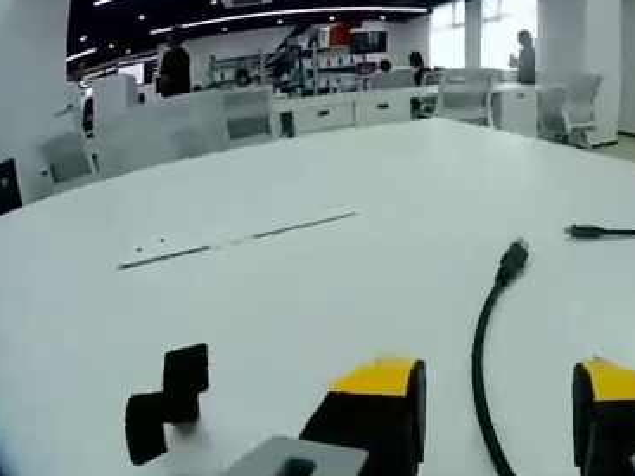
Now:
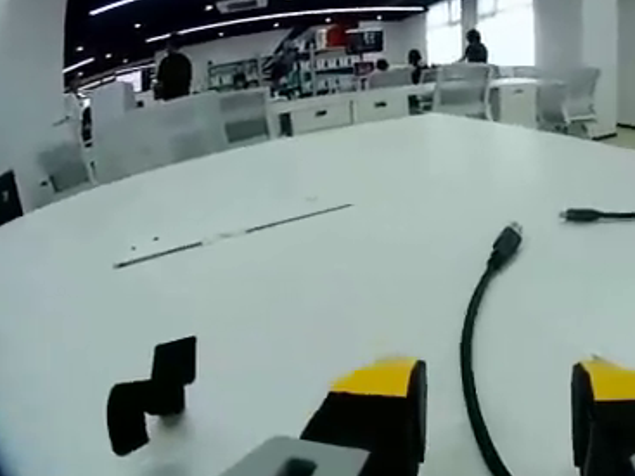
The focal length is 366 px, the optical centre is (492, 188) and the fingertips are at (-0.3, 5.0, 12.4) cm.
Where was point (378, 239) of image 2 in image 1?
[385, 250]
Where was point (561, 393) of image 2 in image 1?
[563, 397]
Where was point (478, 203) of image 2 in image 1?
[483, 214]
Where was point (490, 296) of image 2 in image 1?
[498, 311]
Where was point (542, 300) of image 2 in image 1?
[548, 315]
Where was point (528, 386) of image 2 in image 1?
[535, 398]
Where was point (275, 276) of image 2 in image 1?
[284, 284]
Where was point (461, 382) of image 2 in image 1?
[472, 394]
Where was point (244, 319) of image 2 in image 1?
[254, 327]
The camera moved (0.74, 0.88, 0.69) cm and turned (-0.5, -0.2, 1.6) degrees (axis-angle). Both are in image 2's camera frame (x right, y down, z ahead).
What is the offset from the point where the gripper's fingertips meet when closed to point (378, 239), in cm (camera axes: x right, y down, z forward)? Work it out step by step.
In image 1: (385, 250)
Lens distortion: too large to triangulate
Estimated depth ≈ 28.8 cm
Right of the camera ≈ -9.4 cm
Down from the camera ≈ 4.2 cm
From the fingertips = (right, down, depth) - fingertips = (-9.4, 4.2, 28.8) - (-0.3, 5.0, 12.4) = (-9.1, -0.8, 16.4) cm
Would the fingertips close on that exact spot? no
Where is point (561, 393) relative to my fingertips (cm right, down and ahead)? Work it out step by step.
In image 1: (563, 397)
Lens distortion: too large to triangulate
Estimated depth ≈ 14.1 cm
Right of the camera ≈ 3.0 cm
Down from the camera ≈ 9.0 cm
From the fingertips = (right, down, depth) - fingertips = (3.0, 9.0, 14.1) - (-0.3, 5.0, 12.4) = (3.3, 4.0, 1.7) cm
Would the fingertips close on that exact spot? no
